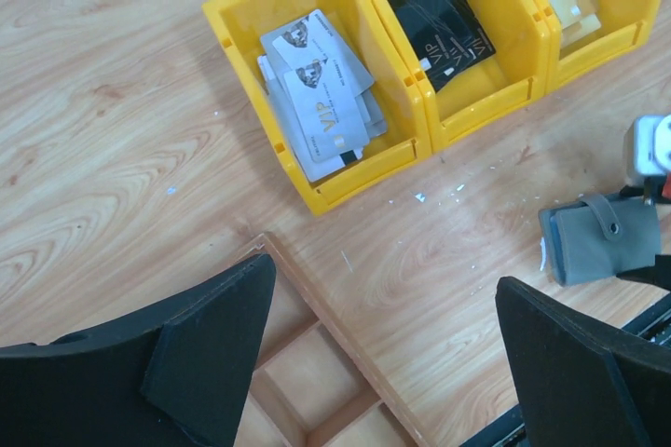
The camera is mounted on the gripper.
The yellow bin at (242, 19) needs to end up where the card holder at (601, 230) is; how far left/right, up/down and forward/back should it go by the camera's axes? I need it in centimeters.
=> 32.5cm to the right / 17.3cm down / 6.0cm forward
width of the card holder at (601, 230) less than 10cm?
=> yes
